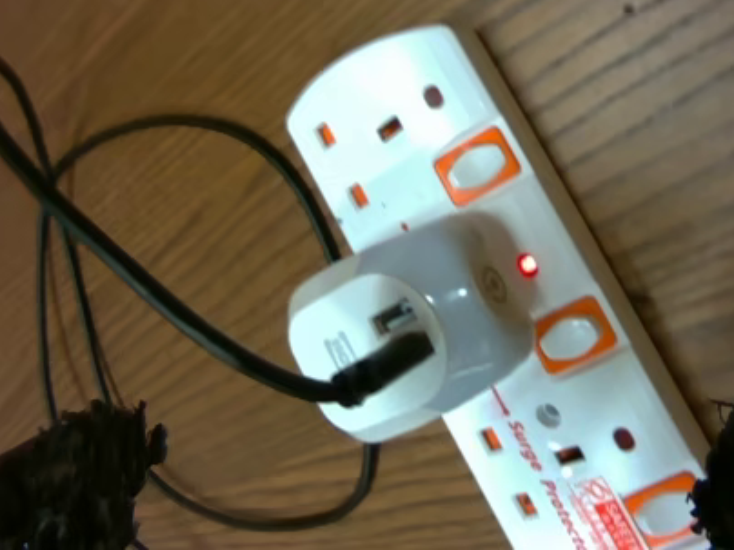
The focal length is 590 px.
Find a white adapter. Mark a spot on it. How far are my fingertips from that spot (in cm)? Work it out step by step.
Where the fingertips would meet: at (433, 436), depth ~ 9.5 cm
White adapter: at (426, 284), depth ~ 14.2 cm
Forward = object depth - fingertip depth = 14.2 - 9.5 = 4.7 cm
Right of the fingertips ~ -0.2 cm
Down from the fingertips ~ -2.0 cm
Total distance = sqrt(forward**2 + right**2 + down**2) = sqrt(4.7**2 + (-0.2)**2 + (-2.0)**2) = 5.1 cm
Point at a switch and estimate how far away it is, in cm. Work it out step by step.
Pixel: (478, 167)
Edges: (456, 187), (496, 147)
Size in the image = sqrt((496 - 456)**2 + (187 - 147)**2) = 57 px
Physical size ~ 1.6 cm
Distance from the camera = focal length * physical size / size in the image = 590 * 1.6 / 57 = 16.6 cm
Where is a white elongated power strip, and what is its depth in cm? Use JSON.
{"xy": [578, 438], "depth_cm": 16.6}
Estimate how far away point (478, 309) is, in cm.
13.9
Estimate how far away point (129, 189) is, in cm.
28.6
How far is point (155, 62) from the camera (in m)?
0.259
